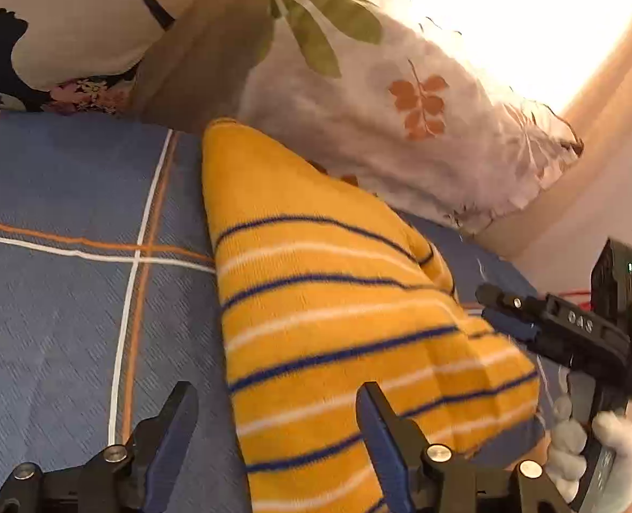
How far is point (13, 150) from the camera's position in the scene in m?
0.164

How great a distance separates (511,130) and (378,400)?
394mm

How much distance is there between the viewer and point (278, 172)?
8.82 inches

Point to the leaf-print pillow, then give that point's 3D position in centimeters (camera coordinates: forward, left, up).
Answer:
[413, 116], at (30.9, -10.2, 14.5)

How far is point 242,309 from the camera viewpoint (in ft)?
0.520

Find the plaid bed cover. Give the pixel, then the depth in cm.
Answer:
(11, 283), 12.2 cm

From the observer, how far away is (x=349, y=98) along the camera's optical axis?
0.947 ft

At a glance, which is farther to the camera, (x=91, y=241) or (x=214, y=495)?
(x=91, y=241)

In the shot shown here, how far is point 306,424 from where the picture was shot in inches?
5.11

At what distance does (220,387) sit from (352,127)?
271mm

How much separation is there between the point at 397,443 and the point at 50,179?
0.834 feet

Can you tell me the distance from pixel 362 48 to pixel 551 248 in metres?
0.663

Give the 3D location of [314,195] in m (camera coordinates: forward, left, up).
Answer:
(0.222, 0.000, 0.042)

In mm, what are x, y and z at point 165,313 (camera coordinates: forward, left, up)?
(167, 83, -30)

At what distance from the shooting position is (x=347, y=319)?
162mm

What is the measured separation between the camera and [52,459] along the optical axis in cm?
8.8

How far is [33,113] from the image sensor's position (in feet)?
0.628

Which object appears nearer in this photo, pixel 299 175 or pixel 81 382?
pixel 81 382

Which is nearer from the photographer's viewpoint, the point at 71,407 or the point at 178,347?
the point at 71,407
